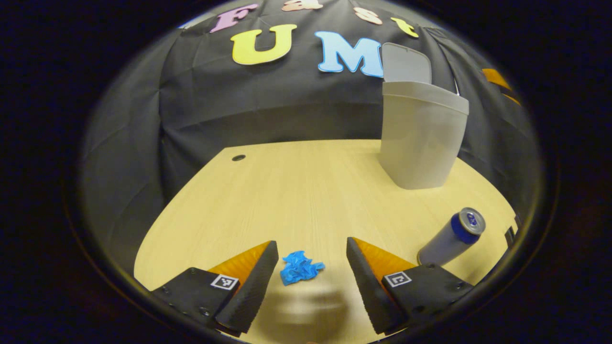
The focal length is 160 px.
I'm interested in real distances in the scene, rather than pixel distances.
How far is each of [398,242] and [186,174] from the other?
1226 mm

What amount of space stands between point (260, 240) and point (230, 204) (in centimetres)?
14.4

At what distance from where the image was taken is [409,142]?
0.298 meters

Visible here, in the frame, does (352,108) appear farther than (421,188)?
Yes

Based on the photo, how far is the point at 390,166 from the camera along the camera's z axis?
38.6 cm

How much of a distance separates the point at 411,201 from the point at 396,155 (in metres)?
0.142

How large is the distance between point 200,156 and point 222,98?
441mm

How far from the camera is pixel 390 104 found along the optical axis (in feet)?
1.077

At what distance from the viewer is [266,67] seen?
535mm

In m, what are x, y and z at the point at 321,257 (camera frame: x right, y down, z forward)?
(0.024, 0.141, 0.206)

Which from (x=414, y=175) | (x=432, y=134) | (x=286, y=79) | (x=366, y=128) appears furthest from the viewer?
(x=366, y=128)

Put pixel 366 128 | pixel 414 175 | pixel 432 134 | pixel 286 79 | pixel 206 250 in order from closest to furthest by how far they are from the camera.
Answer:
pixel 206 250, pixel 432 134, pixel 414 175, pixel 286 79, pixel 366 128

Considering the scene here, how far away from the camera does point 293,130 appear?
73.3cm

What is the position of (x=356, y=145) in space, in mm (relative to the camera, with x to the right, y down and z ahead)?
(226, -159, 632)

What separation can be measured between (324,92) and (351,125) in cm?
23.3

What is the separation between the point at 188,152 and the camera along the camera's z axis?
77.7 cm

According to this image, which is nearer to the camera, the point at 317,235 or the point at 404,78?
the point at 317,235

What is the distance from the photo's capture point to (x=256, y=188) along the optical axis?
1.252 feet

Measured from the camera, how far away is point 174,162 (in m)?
0.784

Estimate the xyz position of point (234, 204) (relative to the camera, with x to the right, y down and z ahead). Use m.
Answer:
(-0.167, 0.072, 0.328)

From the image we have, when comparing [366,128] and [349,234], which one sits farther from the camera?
[366,128]

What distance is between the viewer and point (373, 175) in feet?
1.350

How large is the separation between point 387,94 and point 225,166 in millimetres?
601
